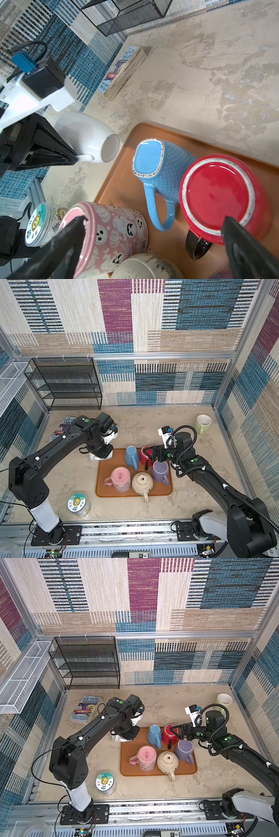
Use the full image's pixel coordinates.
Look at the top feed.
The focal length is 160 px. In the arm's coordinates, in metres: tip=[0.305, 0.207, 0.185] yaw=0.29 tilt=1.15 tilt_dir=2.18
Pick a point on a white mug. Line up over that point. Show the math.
White mug: pixel (87, 134)
Where the gripper would land: (200, 234)
Error right in the image: about -0.156 m
Error up in the image: about 0.145 m
Image right, in the arm's axes = (cos(yaw), sin(yaw)) = (cos(0.29), sin(0.29)) = (0.958, 0.286)
Image up, in the arm's axes = (-sin(yaw), cos(yaw)) = (-0.286, 0.958)
Move = error right * image right + error up * image up = -0.156 * (0.958, 0.286) + 0.145 * (-0.286, 0.958) = (-0.191, 0.094) m
Target = tip + move = (0.305, 0.207) + (-0.191, 0.094) = (0.114, 0.301) m
Distance to move = sqrt((-0.191)^2 + 0.094^2) = 0.213 m
Lined up before moving (within 0.02 m)? 0.213 >= 0.02, so no
